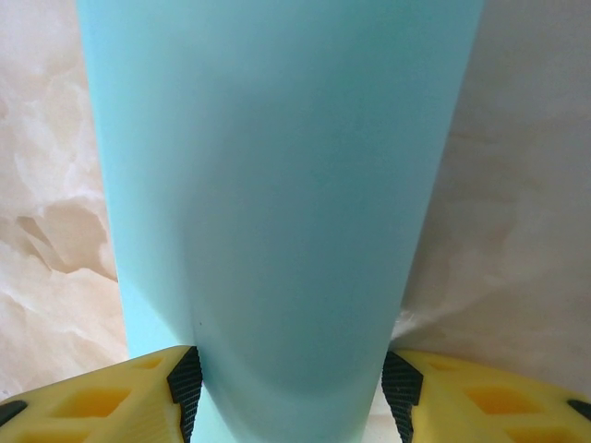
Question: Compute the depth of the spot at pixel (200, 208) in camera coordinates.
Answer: 8.6 centimetres

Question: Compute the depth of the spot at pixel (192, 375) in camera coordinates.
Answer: 8.8 centimetres

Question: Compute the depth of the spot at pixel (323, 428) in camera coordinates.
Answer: 10.2 centimetres

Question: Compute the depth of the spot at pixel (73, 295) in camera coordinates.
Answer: 13.0 centimetres

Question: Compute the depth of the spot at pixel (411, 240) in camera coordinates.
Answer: 7.6 centimetres

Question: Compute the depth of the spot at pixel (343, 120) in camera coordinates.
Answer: 6.7 centimetres

